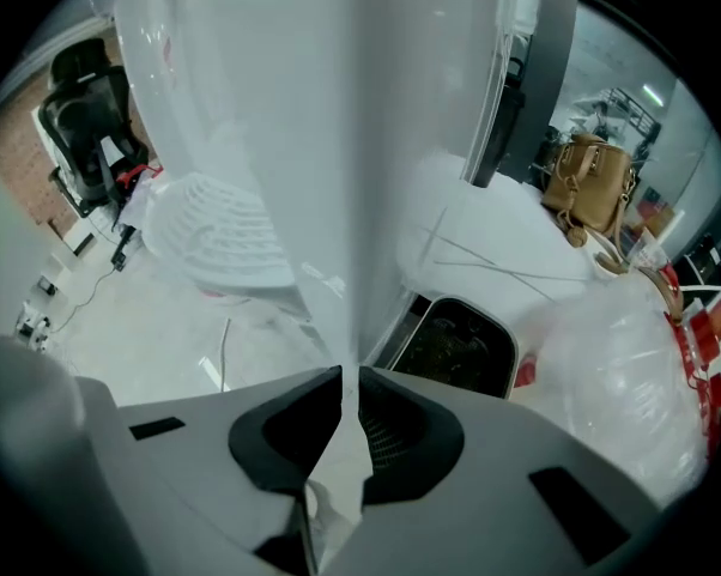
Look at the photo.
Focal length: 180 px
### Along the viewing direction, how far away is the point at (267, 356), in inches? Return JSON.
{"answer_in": 18.1}

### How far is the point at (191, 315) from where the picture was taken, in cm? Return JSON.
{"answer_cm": 50.8}

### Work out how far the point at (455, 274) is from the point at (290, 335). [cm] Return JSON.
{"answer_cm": 45.5}

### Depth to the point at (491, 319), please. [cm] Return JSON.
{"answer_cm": 31.4}

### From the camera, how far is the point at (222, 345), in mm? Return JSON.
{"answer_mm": 465}

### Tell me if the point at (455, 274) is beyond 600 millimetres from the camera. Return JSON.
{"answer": false}

